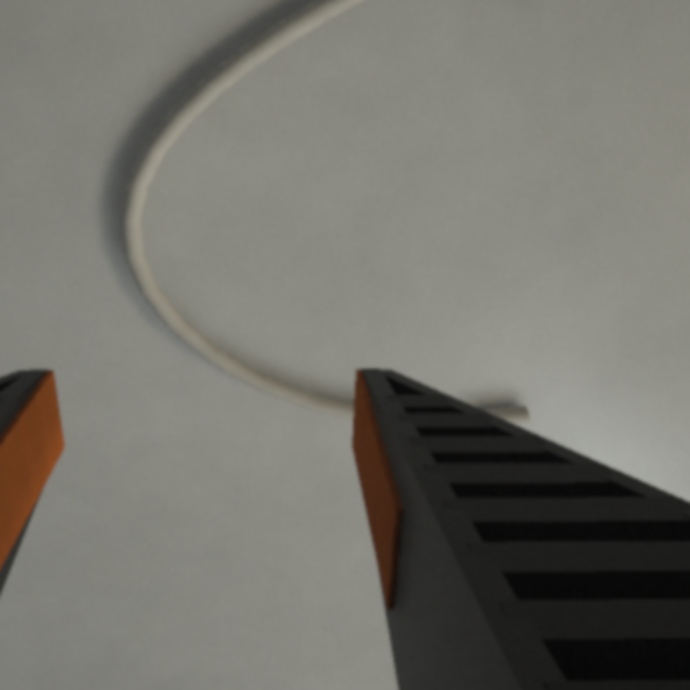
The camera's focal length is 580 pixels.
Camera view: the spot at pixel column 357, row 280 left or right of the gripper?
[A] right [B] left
[A] right
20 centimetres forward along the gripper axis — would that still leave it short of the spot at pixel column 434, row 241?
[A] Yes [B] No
[B] No
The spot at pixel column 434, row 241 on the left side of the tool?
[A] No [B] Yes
[A] No
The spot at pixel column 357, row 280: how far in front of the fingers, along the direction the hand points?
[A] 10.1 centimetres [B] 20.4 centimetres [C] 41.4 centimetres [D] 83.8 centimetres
[A] 10.1 centimetres
